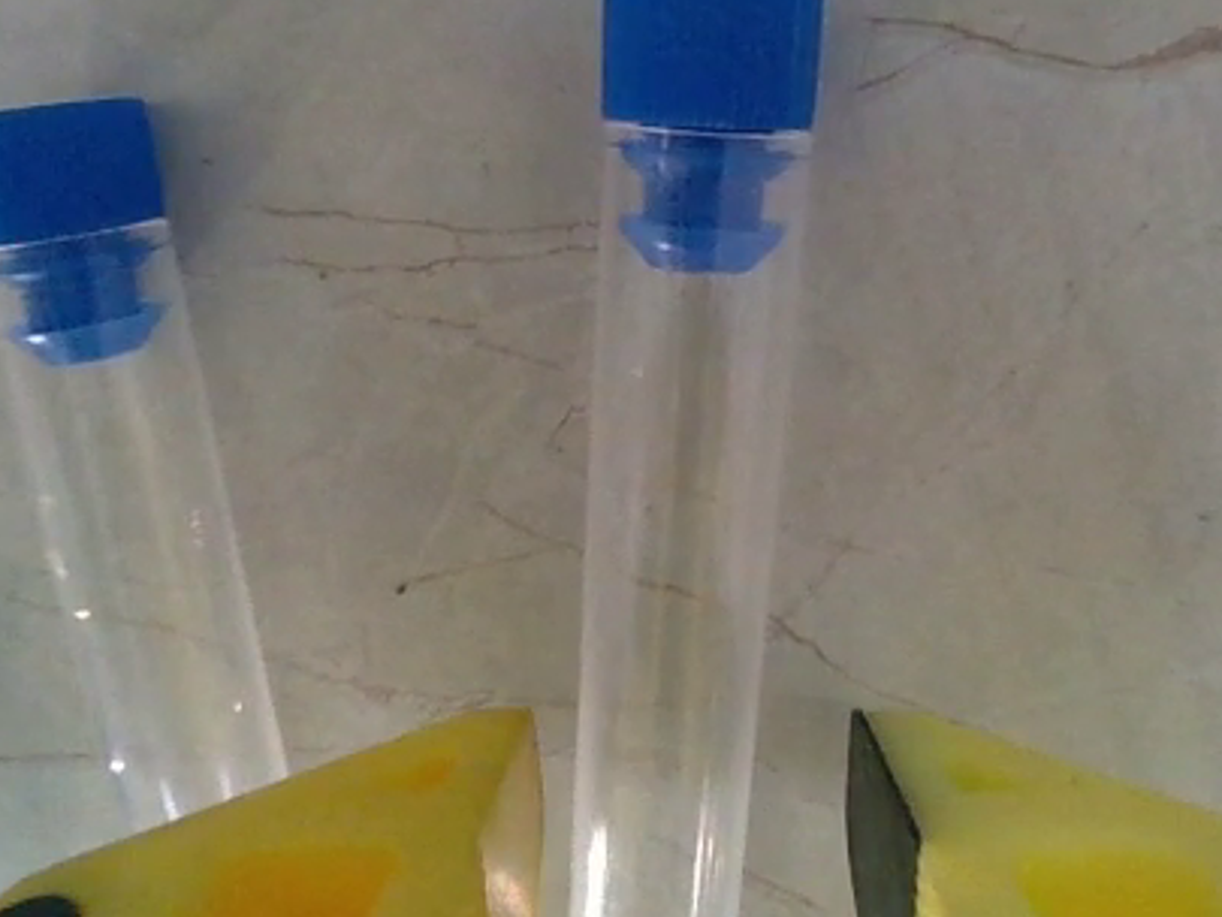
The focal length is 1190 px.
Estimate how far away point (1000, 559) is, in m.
0.10
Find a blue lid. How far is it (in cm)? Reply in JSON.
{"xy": [707, 49], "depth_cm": 8.2}
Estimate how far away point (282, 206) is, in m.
0.10
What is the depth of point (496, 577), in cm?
10.5
